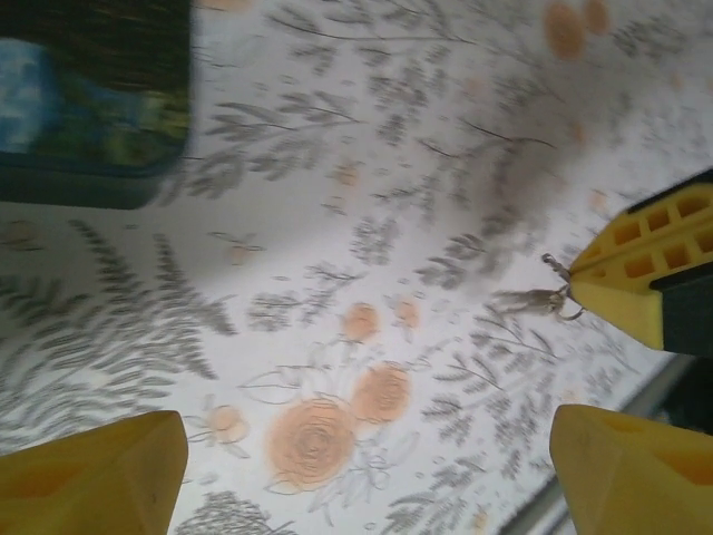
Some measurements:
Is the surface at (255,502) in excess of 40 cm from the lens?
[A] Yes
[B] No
B
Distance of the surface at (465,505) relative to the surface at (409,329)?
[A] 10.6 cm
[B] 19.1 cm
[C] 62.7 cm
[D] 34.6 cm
A
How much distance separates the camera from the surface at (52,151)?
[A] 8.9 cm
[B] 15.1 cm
A
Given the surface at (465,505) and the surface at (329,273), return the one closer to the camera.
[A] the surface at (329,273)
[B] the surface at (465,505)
A
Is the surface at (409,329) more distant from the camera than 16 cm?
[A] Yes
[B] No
A
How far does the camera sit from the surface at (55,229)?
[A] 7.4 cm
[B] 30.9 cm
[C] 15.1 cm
C
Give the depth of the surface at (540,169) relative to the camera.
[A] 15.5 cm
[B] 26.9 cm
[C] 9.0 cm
B
